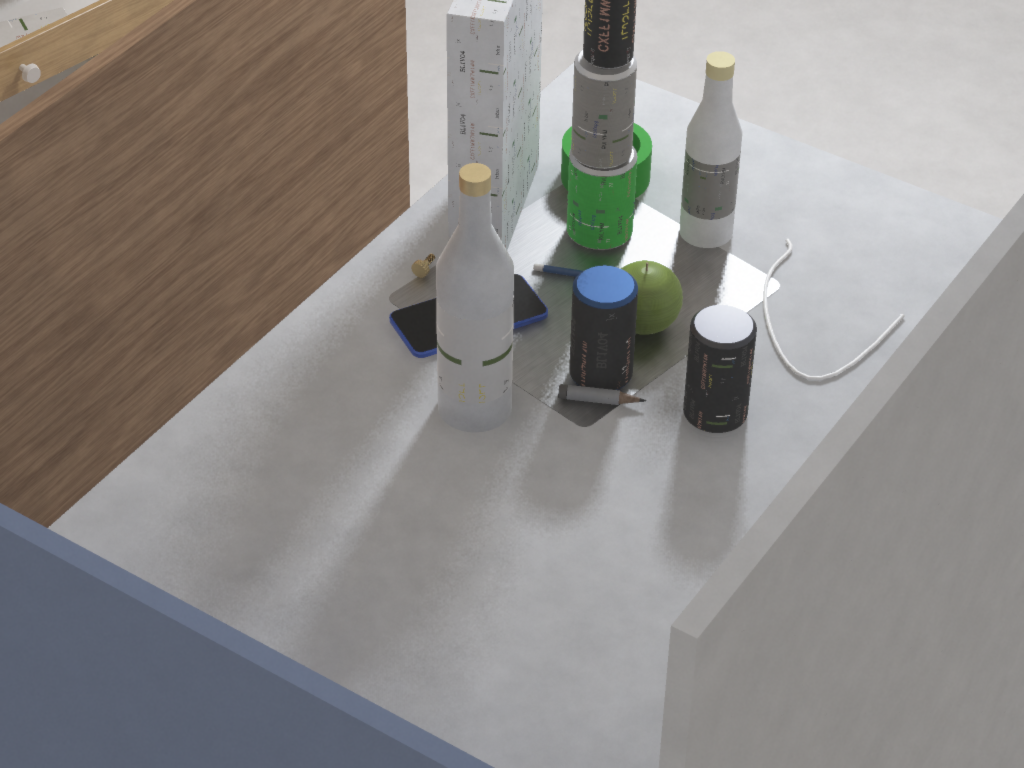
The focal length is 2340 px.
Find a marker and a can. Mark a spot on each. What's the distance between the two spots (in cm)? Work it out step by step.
Marker: at (596, 395), depth ≈ 239.1 cm
Can: at (603, 113), depth ≈ 245.8 cm
Difference in the image plane ≈ 29.7 cm
Depth difference = 245.8 - 239.1 = 6.7 cm
Distance = sqrt(difference in the image plane^2 + depth difference^2) = sqrt(29.7^2 + 6.7^2) = 30.4 cm
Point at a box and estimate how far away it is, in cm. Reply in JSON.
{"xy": [494, 102], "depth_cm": 241.5}
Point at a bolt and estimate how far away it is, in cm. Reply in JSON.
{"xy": [422, 266], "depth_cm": 253.3}
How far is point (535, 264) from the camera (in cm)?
255.2
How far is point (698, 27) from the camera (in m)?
4.16
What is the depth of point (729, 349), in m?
2.29
